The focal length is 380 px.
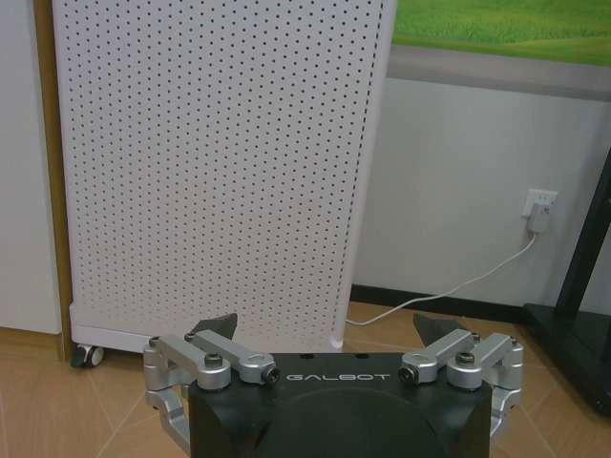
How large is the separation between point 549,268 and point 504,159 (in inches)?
14.90

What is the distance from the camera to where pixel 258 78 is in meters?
0.60

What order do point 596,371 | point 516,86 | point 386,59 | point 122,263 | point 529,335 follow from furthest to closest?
point 529,335 > point 516,86 > point 596,371 > point 122,263 > point 386,59

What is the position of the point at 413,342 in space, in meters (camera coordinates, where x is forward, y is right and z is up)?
(1.041, 0.296, -0.299)

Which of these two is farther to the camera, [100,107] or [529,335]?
[529,335]

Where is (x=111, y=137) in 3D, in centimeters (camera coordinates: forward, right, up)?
(64.9, -34.0, 16.8)

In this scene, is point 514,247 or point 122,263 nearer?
point 122,263

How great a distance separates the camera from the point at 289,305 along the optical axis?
0.71 m

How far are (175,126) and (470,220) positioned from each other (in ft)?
2.91

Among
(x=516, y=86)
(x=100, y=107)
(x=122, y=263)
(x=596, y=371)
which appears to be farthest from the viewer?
(x=516, y=86)

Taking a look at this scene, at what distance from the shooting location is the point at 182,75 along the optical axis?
60.9 cm

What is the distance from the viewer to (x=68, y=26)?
603 millimetres

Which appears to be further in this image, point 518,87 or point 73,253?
point 518,87

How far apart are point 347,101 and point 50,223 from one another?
58.9 centimetres

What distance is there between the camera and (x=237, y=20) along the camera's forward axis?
0.58 m

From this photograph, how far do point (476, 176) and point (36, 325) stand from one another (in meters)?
1.16

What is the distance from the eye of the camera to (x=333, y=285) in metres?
0.69

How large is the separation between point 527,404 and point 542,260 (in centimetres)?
49.4

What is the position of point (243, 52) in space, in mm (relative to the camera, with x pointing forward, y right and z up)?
(591, -100, 288)

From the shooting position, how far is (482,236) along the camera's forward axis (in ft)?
3.76

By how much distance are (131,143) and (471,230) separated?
958 mm

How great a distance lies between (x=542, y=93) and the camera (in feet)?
3.35

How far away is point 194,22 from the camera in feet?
1.92
